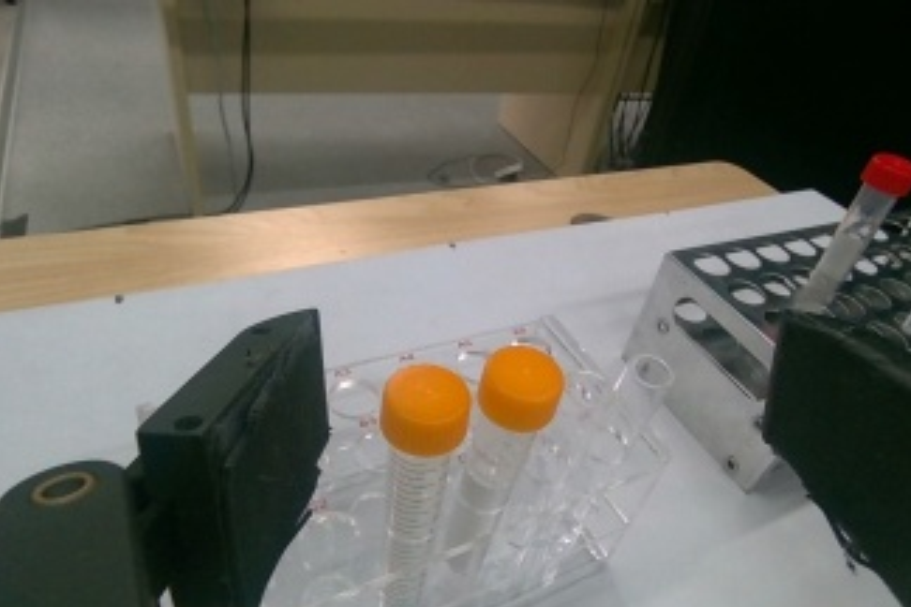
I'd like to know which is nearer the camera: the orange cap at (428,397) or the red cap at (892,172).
orange cap
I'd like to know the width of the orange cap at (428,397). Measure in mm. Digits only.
20
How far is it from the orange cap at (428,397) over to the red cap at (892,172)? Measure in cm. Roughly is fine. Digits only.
26
